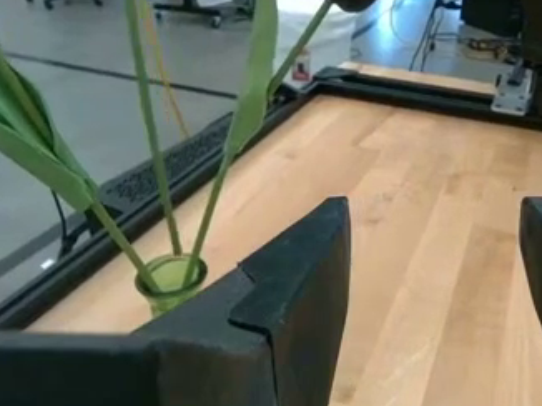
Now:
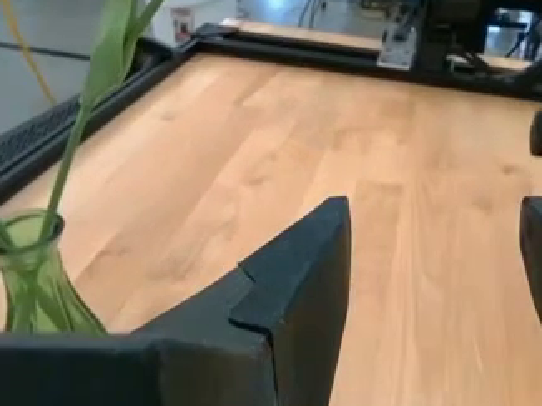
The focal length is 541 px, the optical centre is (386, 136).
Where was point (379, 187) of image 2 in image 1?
[494, 233]
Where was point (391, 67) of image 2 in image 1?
[505, 112]
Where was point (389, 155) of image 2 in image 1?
[503, 202]
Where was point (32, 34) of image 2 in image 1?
[170, 71]
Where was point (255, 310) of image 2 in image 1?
on the gripper
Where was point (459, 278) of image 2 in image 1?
out of view
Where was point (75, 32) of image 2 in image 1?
[206, 69]
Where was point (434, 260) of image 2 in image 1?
out of view
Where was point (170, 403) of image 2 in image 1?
on the gripper
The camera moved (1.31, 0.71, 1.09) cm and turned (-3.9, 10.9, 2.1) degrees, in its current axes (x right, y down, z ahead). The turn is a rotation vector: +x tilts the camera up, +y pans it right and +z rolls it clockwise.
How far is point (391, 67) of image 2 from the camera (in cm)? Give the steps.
Same point in image 1: (505, 112)
Lens distortion: small
Corrected for the turn = (505, 112) rotated by (3.9, -10.9, -2.1) degrees = (399, 73)
Disparity in x = 399 − 391 = 8 px, too small to triangulate
Depth by eye ≈ 84.0 cm
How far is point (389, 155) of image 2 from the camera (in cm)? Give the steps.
Same point in image 1: (503, 202)
Lens distortion: small
Corrected for the turn = (503, 202) rotated by (3.9, -10.9, -2.1) degrees = (400, 161)
Disparity in x = 400 − 389 = 11 px
Pixels from centre = 400 − 386 = 14 px
Depth = (focal length × move right − pixels from centre × move ahead) ÷ disparity = (541 × 1.31 − 14 × 1.09) ÷ 11 = (708.71 − 15.26) ÷ 11 = 693.45 ÷ 11 = 63.0 cm
